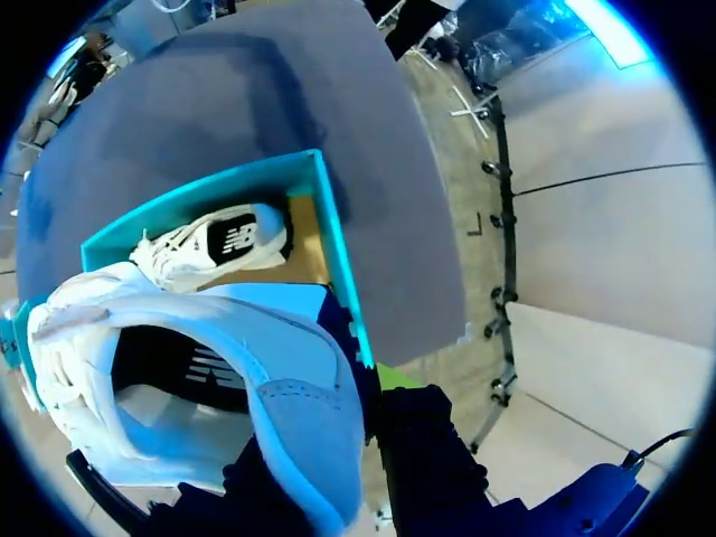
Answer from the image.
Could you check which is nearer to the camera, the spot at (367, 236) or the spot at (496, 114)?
the spot at (367, 236)
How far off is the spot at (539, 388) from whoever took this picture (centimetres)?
roughly 112.2 cm
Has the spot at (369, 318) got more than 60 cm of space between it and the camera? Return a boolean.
false
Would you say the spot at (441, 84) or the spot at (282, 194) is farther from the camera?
the spot at (441, 84)
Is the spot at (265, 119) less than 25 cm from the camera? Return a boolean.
false
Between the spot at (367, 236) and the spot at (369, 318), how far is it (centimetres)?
roughly 13.4 cm
